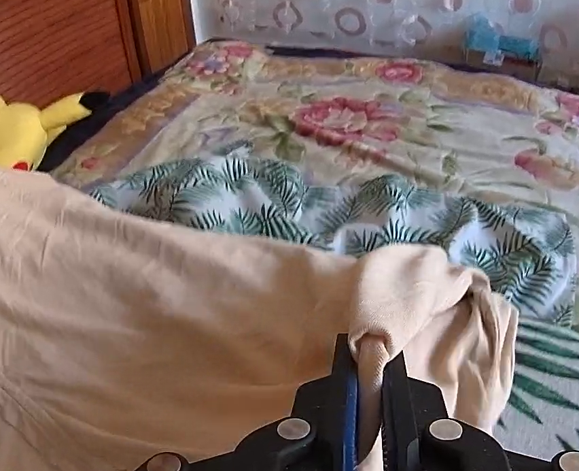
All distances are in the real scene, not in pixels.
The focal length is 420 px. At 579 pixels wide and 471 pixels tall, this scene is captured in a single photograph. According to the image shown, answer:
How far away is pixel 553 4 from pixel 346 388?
6.074 feet

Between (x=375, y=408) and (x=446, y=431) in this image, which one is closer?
(x=446, y=431)

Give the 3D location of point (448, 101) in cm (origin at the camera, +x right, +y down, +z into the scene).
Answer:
(41.2, -35.8, 102.1)

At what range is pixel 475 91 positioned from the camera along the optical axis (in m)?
1.081

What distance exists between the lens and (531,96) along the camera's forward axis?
40.97 inches

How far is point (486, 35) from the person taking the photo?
4.755ft

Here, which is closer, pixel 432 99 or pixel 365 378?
pixel 365 378

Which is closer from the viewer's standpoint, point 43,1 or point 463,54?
point 43,1

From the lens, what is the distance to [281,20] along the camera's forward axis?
189.3 cm

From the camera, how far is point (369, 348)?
10.5 centimetres

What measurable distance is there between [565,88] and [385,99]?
37.36 inches

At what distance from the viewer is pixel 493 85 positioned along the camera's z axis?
1.095 meters

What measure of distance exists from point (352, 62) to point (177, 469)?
135.5cm

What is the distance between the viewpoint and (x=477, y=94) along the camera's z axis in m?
1.062

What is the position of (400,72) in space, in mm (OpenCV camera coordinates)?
(324, -499, 1187)

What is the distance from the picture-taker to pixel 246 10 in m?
1.925

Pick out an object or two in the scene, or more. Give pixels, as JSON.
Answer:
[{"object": "garment", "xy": [130, 310]}]

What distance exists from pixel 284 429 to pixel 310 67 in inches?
51.30
